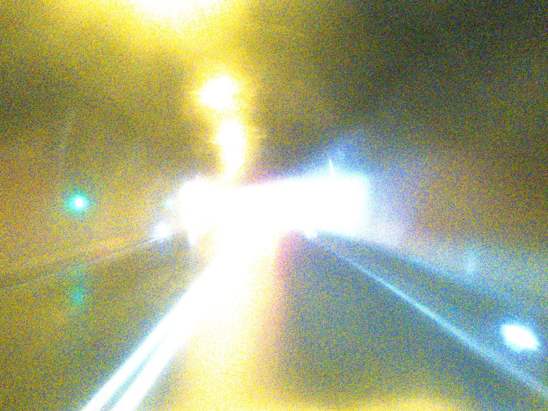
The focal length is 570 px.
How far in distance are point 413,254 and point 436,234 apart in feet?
5.39

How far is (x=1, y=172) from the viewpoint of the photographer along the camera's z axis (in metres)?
13.8

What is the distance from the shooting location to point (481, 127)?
35.5ft

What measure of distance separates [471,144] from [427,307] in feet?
13.4

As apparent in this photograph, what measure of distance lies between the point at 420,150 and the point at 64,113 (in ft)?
33.1

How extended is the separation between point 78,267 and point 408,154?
9465mm

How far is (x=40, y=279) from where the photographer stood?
39.4ft

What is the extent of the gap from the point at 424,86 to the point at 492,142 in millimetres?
3458

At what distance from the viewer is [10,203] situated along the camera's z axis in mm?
14336

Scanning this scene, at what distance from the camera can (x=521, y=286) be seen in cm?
858

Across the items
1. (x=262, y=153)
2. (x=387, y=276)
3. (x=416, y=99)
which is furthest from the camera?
(x=262, y=153)

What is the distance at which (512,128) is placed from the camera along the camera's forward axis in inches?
372

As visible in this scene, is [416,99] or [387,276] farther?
[416,99]

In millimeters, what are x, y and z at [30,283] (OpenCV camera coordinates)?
(-4750, 1449, 11408)

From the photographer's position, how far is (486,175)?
10.6 meters

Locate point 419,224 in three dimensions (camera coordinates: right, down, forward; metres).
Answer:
(3.84, 0.49, 15.01)

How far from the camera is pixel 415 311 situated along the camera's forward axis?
8851 mm

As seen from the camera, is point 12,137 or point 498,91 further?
point 12,137

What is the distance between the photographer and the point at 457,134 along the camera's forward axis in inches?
471

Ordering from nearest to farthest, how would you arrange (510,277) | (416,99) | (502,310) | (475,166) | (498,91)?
(502,310) < (510,277) < (498,91) < (475,166) < (416,99)

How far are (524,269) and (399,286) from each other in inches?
106

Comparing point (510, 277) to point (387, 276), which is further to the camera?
point (387, 276)

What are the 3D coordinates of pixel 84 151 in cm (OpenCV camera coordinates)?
(-652, -178, 2000)
